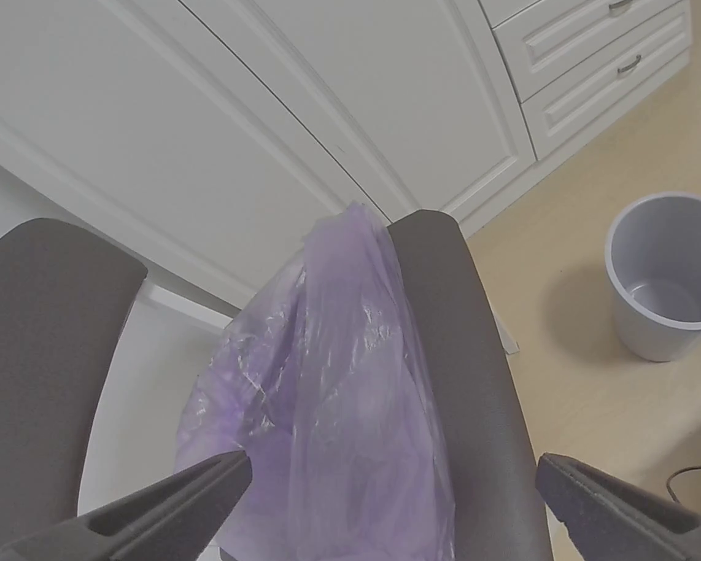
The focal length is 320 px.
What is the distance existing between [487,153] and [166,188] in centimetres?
66.5

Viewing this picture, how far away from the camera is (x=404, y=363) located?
212mm

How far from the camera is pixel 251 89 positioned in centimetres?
47.1

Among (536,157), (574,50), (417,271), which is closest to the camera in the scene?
(417,271)

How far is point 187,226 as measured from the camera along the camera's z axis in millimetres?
585

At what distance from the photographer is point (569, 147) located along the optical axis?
0.71m

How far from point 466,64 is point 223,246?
0.60 m

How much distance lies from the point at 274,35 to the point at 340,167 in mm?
261

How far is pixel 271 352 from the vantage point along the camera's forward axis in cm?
34.4

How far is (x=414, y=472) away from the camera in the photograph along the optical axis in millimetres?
153

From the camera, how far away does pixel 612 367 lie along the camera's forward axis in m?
0.46

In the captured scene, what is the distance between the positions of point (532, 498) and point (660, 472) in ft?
1.54

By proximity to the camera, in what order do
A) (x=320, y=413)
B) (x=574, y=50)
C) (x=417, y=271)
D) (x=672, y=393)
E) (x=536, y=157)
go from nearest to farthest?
(x=320, y=413) < (x=417, y=271) < (x=672, y=393) < (x=574, y=50) < (x=536, y=157)

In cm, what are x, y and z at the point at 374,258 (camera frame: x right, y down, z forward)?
(2.1, -2.1, 29.2)

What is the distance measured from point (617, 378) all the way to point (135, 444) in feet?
3.14

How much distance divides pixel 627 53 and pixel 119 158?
3.826 ft

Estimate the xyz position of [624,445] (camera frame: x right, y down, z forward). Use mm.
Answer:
(474, 286, 386)

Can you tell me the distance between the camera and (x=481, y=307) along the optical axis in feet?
0.84

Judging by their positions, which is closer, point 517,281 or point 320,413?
point 320,413

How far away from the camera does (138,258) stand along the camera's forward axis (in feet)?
1.97

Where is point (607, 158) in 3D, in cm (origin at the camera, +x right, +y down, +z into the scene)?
(68.2, -34.8, 66.8)

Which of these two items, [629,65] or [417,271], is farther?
[629,65]

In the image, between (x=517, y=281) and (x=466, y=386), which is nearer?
(x=466, y=386)
